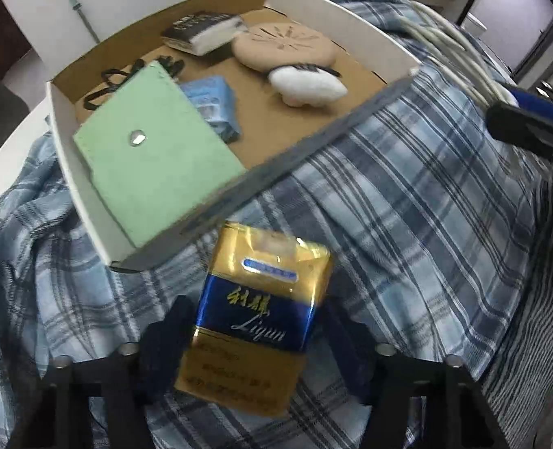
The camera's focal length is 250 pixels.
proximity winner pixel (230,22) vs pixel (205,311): pixel (205,311)
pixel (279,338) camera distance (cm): 10
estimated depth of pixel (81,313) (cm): 10
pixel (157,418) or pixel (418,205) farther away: pixel (418,205)
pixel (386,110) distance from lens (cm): 17
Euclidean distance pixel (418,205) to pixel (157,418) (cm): 20
